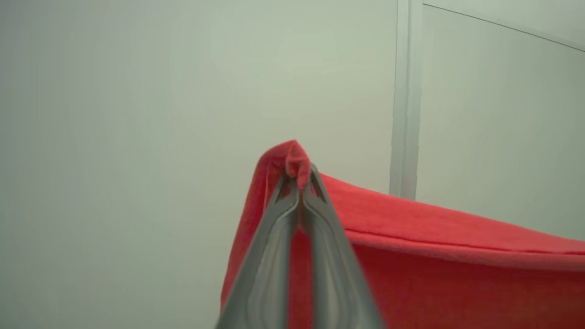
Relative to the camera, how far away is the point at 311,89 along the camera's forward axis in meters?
0.440

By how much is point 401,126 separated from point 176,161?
17.79 inches

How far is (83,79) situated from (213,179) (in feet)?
0.931

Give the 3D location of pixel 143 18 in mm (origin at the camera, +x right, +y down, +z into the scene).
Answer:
(-267, -250, 390)

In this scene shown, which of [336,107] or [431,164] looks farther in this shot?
[431,164]

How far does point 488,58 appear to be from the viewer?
0.509 metres

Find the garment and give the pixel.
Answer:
(433, 265)

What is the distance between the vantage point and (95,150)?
37.3 centimetres

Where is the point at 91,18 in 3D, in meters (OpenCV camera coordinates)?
(-0.354, -0.246, 0.374)

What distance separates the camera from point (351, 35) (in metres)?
0.453

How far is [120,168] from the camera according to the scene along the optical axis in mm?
379

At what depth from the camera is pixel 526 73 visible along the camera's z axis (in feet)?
1.737

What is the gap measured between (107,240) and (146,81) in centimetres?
28.5

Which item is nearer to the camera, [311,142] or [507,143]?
[311,142]

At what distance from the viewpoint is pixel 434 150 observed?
1.610ft

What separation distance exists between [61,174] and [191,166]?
0.217 meters

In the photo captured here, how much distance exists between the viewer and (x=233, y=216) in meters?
0.410

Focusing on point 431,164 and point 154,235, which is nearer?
point 154,235
